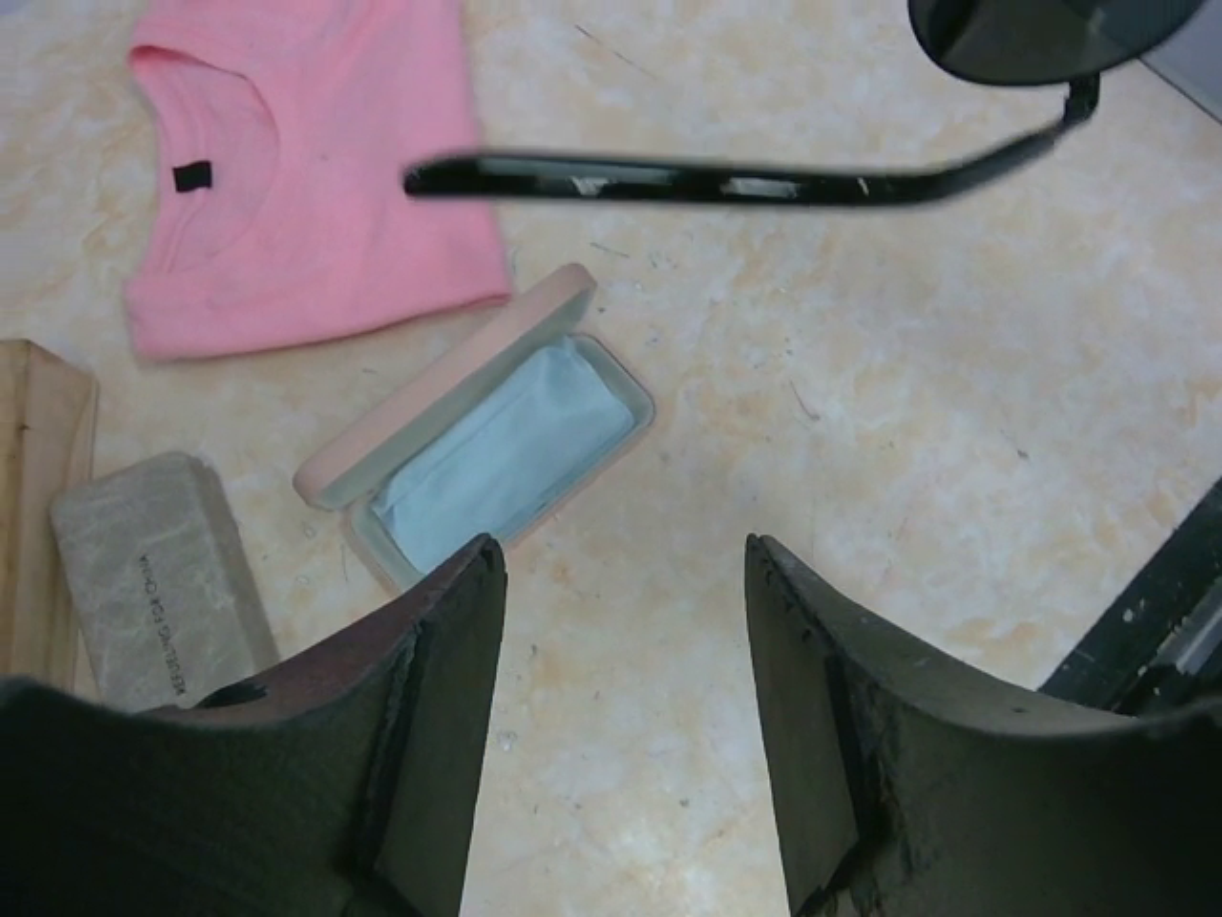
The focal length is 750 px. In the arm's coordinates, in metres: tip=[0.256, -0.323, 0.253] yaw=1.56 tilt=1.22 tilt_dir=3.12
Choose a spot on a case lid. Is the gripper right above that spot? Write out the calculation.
Case lid: pixel (358, 459)
Where the gripper would land: (610, 658)
Gap right in the picture: about -0.107 m
Gap up in the picture: about 0.071 m
Picture right, in the arm's axes = (cos(yaw), sin(yaw)) = (cos(1.56), sin(1.56)) = (0.011, 1.000)
Picture up, in the arm's axes = (-sin(yaw), cos(yaw)) = (-1.000, 0.011)
Move = gap right * picture right + gap up * picture up = -0.107 * (0.011, 1.000) + 0.071 * (-1.000, 0.011) = (-0.072, -0.106) m
Goal = tip + move = (0.256, -0.323) + (-0.072, -0.106) = (0.184, -0.429) m
Distance to move = sqrt((-0.072)^2 + (-0.106)^2) = 0.128 m
Lined up (within 0.02 m)? 0.128 >= 0.02, so no
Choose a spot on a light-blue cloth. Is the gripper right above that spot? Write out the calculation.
Light-blue cloth: pixel (554, 419)
Where the gripper would land: (610, 658)
Gap right in the picture: about -0.031 m
Gap up in the picture: about 0.121 m
Picture right, in the arm's axes = (cos(yaw), sin(yaw)) = (cos(1.56), sin(1.56)) = (0.011, 1.000)
Picture up, in the arm's axes = (-sin(yaw), cos(yaw)) = (-1.000, 0.011)
Move = gap right * picture right + gap up * picture up = -0.031 * (0.011, 1.000) + 0.121 * (-1.000, 0.011) = (-0.121, -0.030) m
Goal = tip + move = (0.256, -0.323) + (-0.121, -0.030) = (0.135, -0.353) m
Distance to move = sqrt((-0.121)^2 + (-0.030)^2) = 0.125 m
Lined up (within 0.02 m)? 0.125 >= 0.02, so no
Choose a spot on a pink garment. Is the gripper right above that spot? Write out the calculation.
Pink garment: pixel (308, 100)
Where the gripper would land: (610, 658)
Gap right in the picture: about -0.180 m
Gap up in the picture: about 0.308 m
Picture right, in the arm's axes = (cos(yaw), sin(yaw)) = (cos(1.56), sin(1.56)) = (0.011, 1.000)
Picture up, in the arm's axes = (-sin(yaw), cos(yaw)) = (-1.000, 0.011)
Move = gap right * picture right + gap up * picture up = -0.180 * (0.011, 1.000) + 0.308 * (-1.000, 0.011) = (-0.310, -0.177) m
Goal = tip + move = (0.256, -0.323) + (-0.310, -0.177) = (-0.054, -0.500) m
Distance to move = sqrt((-0.310)^2 + (-0.177)^2) = 0.357 m
Lined up (within 0.02 m)? 0.357 >= 0.02, so no
